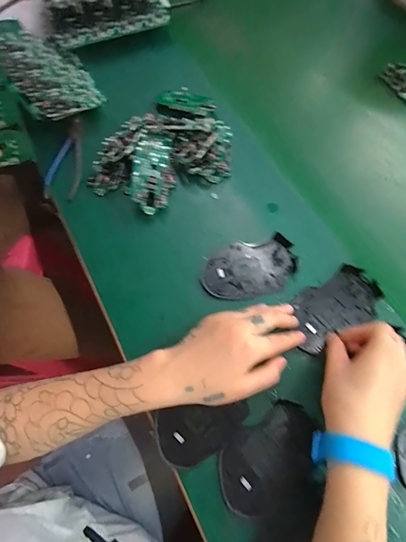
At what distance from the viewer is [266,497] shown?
0.312m

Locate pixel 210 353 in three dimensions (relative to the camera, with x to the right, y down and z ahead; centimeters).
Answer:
(0.8, 8.0, 31.4)

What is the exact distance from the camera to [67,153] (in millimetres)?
480

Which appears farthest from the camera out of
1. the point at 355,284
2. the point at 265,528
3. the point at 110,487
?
the point at 110,487

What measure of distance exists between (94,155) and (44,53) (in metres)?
0.213

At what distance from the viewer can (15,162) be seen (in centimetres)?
45.9

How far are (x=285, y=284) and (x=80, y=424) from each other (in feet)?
0.881

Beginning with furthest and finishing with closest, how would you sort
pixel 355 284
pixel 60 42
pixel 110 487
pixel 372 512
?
pixel 60 42 → pixel 110 487 → pixel 355 284 → pixel 372 512

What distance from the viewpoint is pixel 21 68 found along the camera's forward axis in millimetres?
474

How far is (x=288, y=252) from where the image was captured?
0.405 meters

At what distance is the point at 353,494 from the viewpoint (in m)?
0.241

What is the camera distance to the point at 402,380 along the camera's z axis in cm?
29.1

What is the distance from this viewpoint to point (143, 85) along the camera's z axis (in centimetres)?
58.1

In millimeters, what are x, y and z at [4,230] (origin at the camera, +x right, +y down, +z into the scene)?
(-431, -89, 702)

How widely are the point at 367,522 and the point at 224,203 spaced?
0.357 m

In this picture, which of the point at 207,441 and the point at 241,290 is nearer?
the point at 207,441

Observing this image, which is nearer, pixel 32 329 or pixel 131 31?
pixel 131 31

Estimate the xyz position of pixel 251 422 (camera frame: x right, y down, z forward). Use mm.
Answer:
(50, 158, 338)

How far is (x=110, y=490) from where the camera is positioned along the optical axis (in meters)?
0.431

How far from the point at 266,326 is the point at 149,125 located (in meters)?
0.318

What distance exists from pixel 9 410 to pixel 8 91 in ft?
1.313

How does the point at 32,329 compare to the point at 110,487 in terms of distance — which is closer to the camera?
the point at 110,487

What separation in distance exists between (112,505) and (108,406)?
20.6cm
